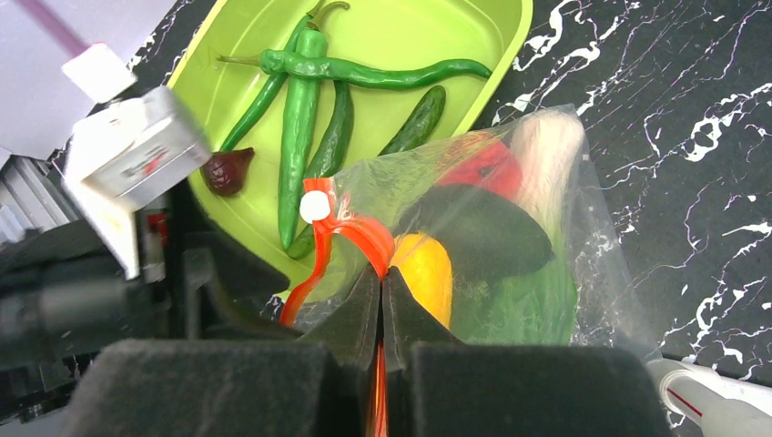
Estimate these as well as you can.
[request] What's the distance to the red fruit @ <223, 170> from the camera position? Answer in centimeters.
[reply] 41.5
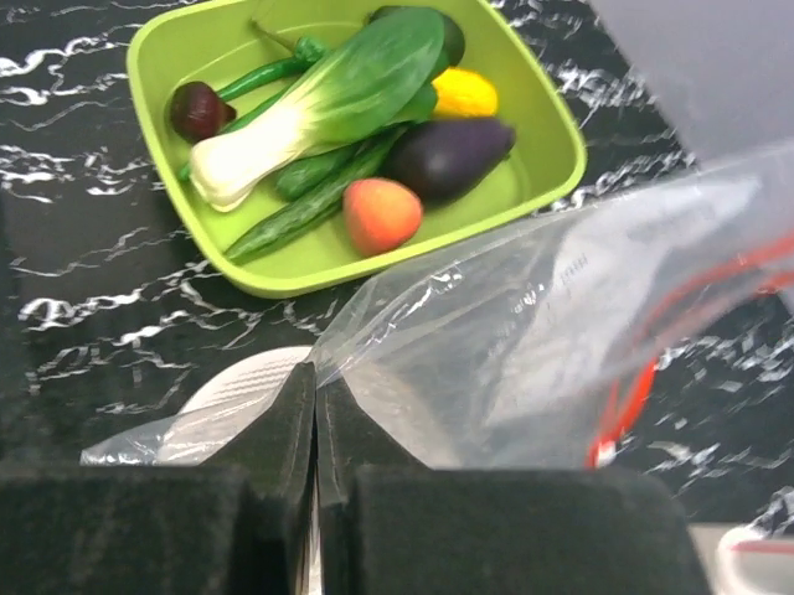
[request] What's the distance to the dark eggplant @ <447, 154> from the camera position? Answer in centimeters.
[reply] 45.3
